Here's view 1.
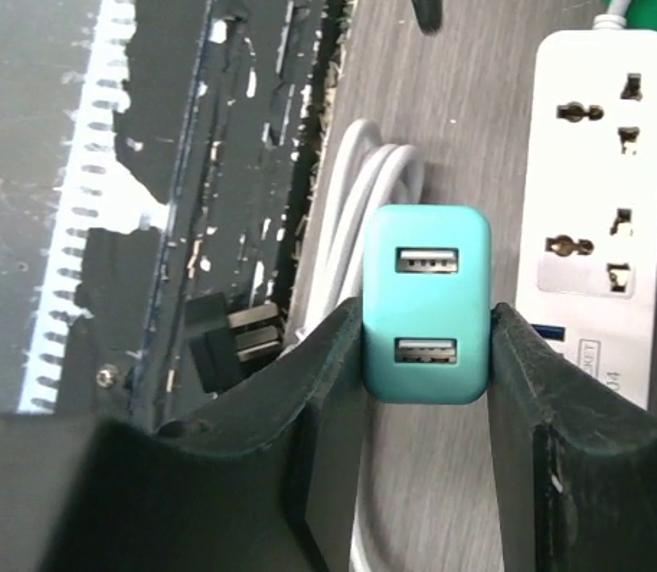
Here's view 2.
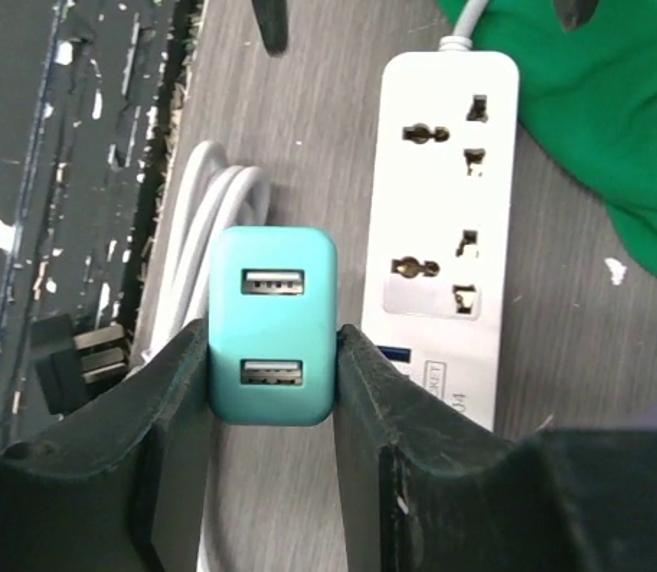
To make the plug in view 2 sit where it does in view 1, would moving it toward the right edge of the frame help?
yes
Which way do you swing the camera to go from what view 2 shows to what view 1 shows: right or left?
left
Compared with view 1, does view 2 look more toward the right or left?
right
